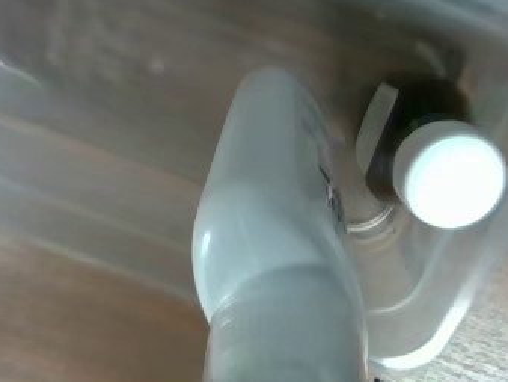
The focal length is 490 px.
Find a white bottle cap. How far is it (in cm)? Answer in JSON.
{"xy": [449, 163], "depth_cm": 14.0}
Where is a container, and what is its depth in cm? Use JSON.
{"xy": [21, 88], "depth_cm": 27.1}
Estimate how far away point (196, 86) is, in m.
0.258
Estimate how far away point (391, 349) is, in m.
0.297
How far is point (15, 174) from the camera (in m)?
0.291
